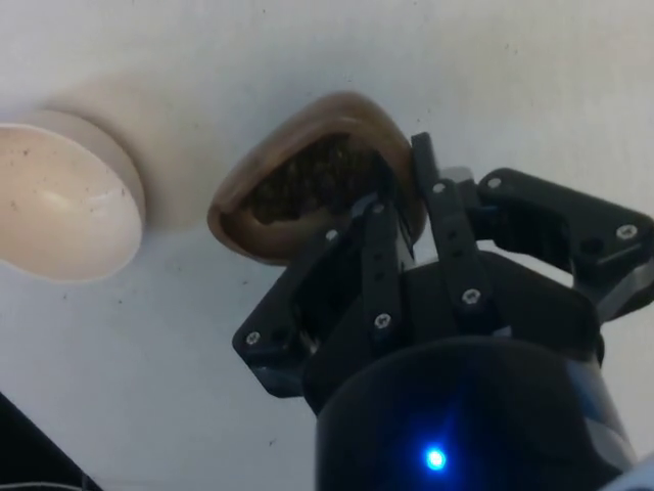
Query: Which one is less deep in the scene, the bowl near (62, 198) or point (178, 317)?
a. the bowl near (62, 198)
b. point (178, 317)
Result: a. the bowl near (62, 198)
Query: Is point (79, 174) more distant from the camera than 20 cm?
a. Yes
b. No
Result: a. Yes
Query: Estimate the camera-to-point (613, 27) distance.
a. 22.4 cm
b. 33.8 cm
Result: b. 33.8 cm
